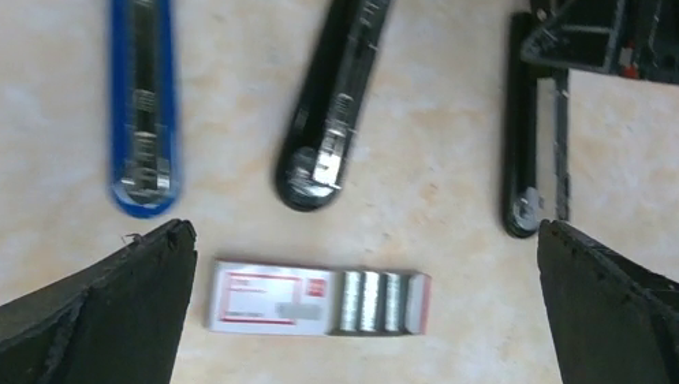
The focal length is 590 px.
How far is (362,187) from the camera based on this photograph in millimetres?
367

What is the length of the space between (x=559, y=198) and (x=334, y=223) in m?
0.162

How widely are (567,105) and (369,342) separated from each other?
208mm

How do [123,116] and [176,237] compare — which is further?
[123,116]

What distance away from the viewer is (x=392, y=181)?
373 millimetres

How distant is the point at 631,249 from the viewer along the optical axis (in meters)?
0.440

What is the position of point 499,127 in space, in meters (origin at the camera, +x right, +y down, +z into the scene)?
(0.110, -0.044, 0.398)

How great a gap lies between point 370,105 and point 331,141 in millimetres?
44

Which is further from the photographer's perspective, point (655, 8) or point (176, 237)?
point (655, 8)

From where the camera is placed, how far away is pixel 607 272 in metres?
0.107

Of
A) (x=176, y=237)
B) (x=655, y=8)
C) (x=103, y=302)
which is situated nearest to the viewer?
(x=103, y=302)

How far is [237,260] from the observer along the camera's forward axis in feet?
1.125

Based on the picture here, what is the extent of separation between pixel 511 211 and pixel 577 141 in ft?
0.265

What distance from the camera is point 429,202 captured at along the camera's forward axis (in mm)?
382

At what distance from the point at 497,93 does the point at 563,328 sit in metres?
0.291

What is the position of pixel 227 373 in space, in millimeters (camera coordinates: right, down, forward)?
(-63, 103, 343)

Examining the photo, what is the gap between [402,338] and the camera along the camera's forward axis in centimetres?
37.9

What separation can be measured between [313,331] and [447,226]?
4.38 inches

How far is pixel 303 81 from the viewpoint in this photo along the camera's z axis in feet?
1.152

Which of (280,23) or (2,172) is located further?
(280,23)

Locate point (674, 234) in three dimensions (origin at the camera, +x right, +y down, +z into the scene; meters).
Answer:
(0.264, 0.033, 0.453)

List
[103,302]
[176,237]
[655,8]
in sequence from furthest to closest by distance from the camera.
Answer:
[655,8]
[176,237]
[103,302]

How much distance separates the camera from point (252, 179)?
0.344 m
